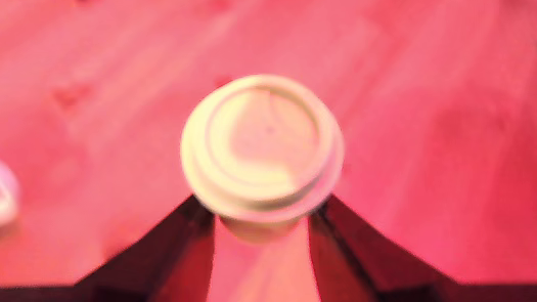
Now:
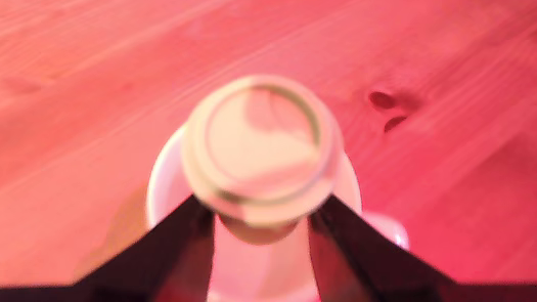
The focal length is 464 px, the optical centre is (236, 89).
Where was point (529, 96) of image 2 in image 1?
[179, 54]
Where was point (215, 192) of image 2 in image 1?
moved
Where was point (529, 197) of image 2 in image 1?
[172, 121]
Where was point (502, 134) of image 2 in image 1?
[156, 86]
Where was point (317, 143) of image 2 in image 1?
moved
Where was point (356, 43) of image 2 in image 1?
[43, 59]
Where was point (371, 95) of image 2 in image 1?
[52, 92]
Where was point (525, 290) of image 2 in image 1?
on the gripper
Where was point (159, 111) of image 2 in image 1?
out of view
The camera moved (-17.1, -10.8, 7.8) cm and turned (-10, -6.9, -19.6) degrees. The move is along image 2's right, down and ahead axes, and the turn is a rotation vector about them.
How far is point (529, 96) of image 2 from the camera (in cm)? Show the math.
Same point in image 1: (179, 54)
Lens distortion: small
With the camera's turn undone = (179, 54) rotated by (10, 6.9, 19.6) degrees = (263, -36)
Disparity in x = 263 - 529 = -266 px
Pixels from centre = 263 - 236 = 27 px
Depth = (focal length × move right - pixels from centre × move ahead) / disparity = (464 × (-17.1) - 27 × 7.8) / (-266) = (-7934.4 - 210.6) / (-266) = -8145 / (-266) = 30.6 cm
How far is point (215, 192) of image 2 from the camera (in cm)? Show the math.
Same point in image 1: it moved, so can't triangulate
Depth by eye ≈ 8.8 cm
